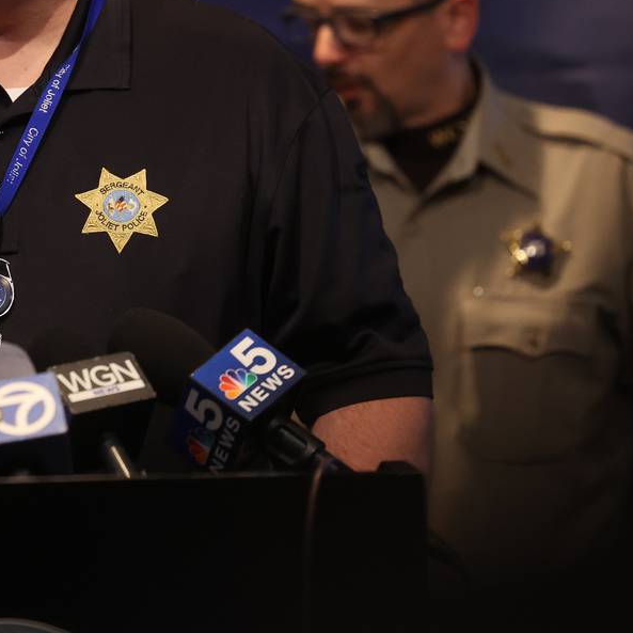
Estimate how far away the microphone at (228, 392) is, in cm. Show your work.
Opposite edges: (116, 323), (345, 469)
Real size parallel to the image plane ~ 21.0 cm
Size in the image = sqrt((345 - 116)**2 + (469 - 323)**2) = 272 px
Focal length ~ 5880 px
Depth = focal length * real size / size in the image = 5880 * 21.0 / 272 = 454.0 cm
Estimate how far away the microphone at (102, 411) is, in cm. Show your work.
Opposite edges: (97, 355), (128, 475)
Real size parallel to the image plane ~ 9.5 cm
Size in the image = sqrt((128 - 97)**2 + (475 - 355)**2) = 124 px
Depth = focal length * real size / size in the image = 5880 * 9.5 / 124 = 450.5 cm
